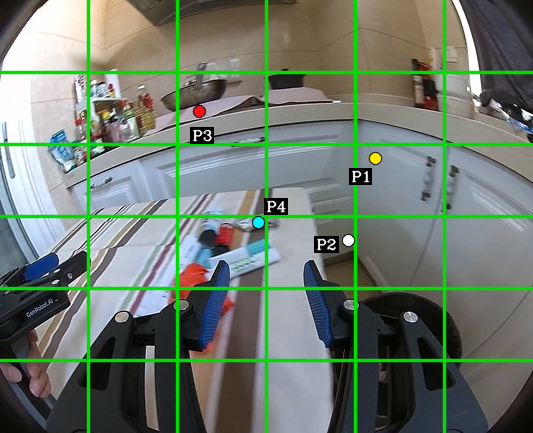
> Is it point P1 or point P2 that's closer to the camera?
point P1
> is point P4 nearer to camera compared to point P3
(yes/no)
yes
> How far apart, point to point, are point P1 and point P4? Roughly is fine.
21 in
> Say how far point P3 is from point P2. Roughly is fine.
34 in
